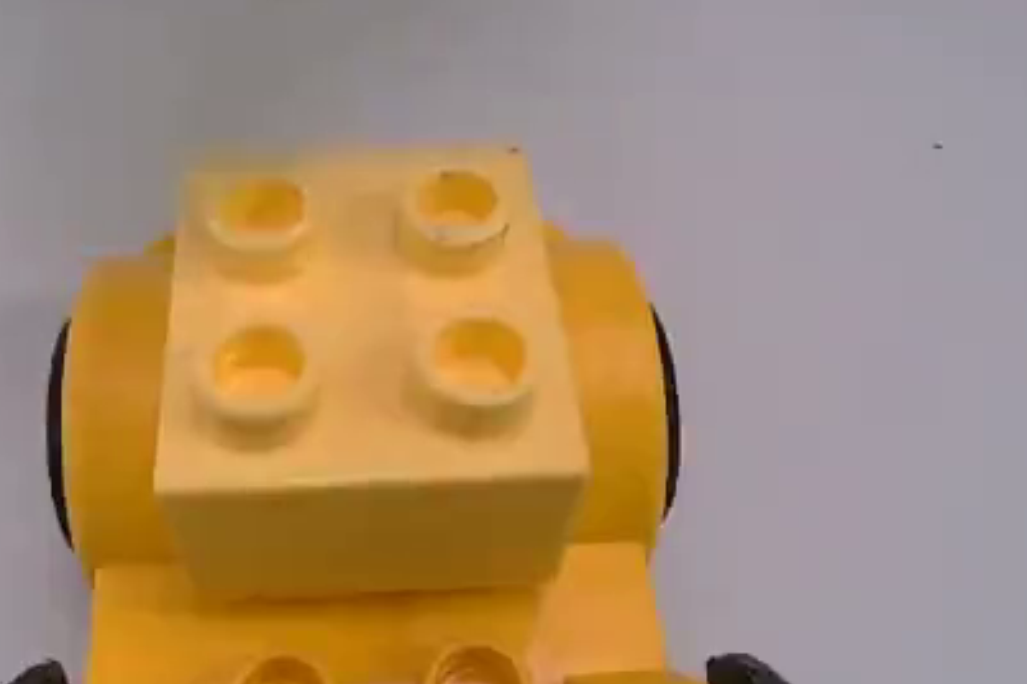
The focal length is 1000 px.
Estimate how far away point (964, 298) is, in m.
0.139
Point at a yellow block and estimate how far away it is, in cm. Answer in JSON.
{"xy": [372, 431], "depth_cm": 7.6}
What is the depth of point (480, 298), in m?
0.084
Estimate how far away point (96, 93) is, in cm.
15.9
